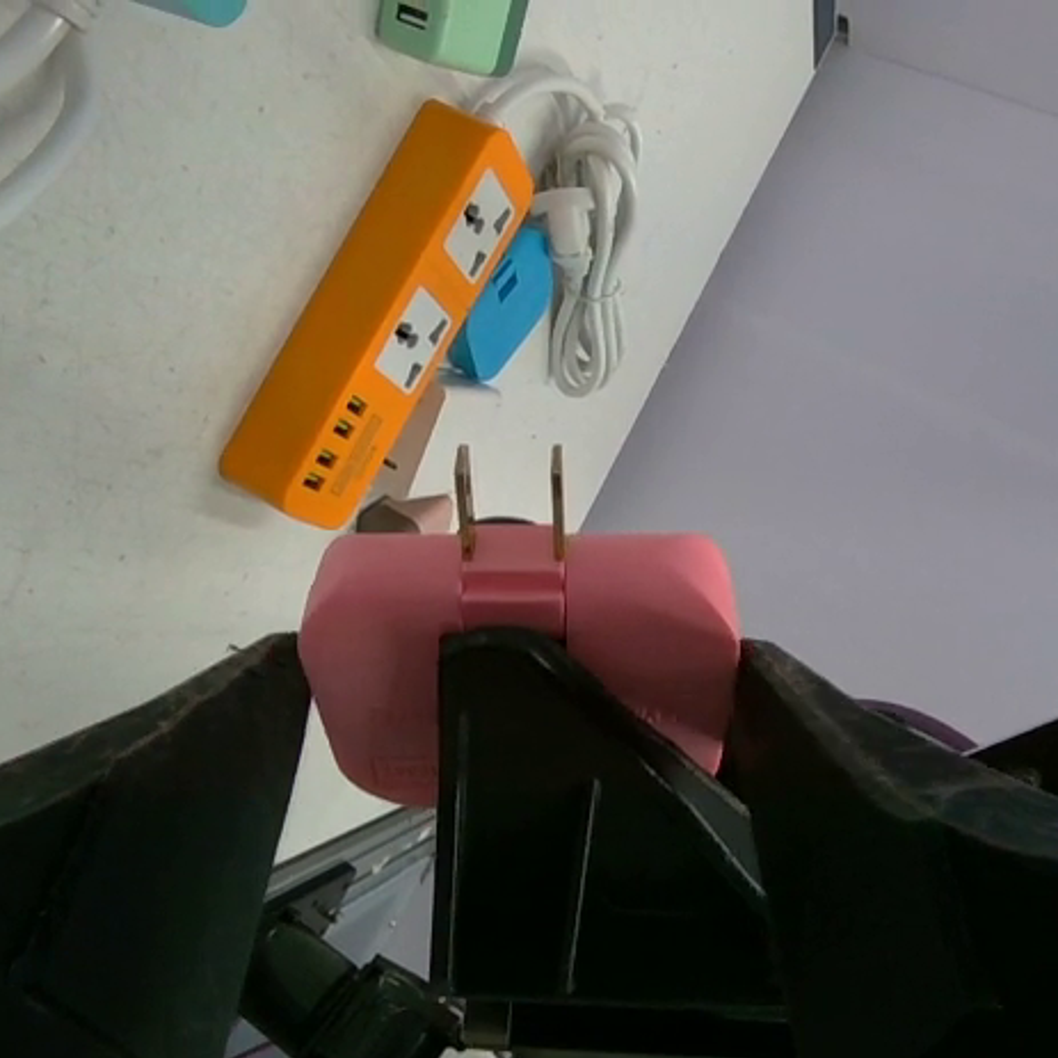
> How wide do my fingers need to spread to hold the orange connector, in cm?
5.3
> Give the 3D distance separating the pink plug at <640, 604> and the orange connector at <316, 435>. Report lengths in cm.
21.2
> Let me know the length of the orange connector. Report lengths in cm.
15.4
